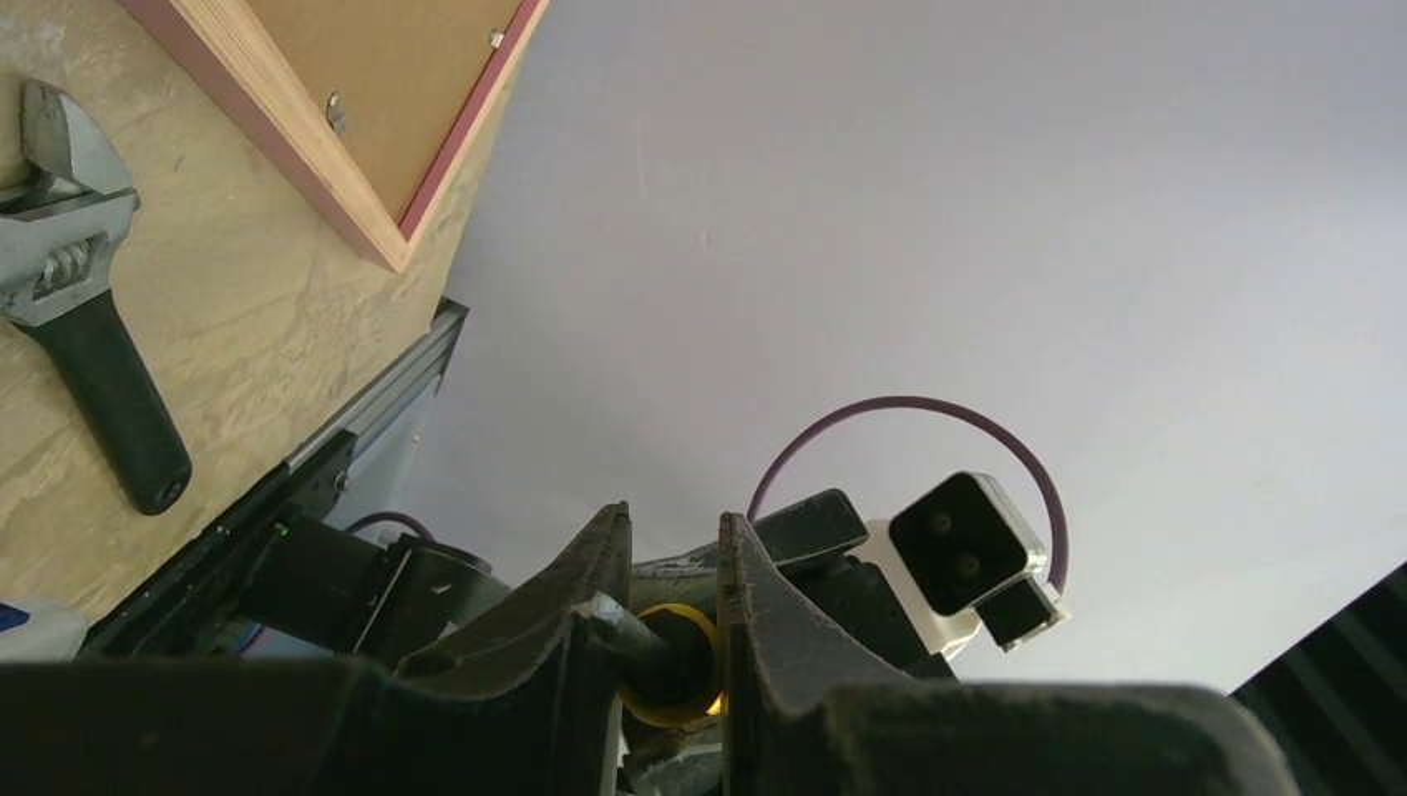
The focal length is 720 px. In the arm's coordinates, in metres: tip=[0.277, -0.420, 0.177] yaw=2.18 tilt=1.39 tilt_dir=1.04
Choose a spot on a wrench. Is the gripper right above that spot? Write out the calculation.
Wrench: pixel (65, 223)
Going straight down, the gripper lands: left of the picture
Offset right in the picture ≈ -0.006 m (as if seen from straight overhead; perspective puts the point's pixel right of the landing spot)
Offset up in the picture ≈ -0.036 m
Picture right, in the arm's axes = (cos(yaw), sin(yaw)) = (cos(2.18), sin(2.18)) = (-0.572, 0.820)
Picture up, in the arm's axes = (-sin(yaw), cos(yaw)) = (-0.820, -0.572)
Move = offset right × picture right + offset up × picture up = -0.006 × (-0.572, 0.820) + (-0.036) × (-0.820, -0.572) = (0.033, 0.016) m
Goal = tip + move = (0.277, -0.420) + (0.033, 0.016) = (0.310, -0.404) m
Distance to move = √(0.033² + 0.016²) = 0.037 m
Lined up (within 0.02 m)? 0.037 ≥ 0.02, so no
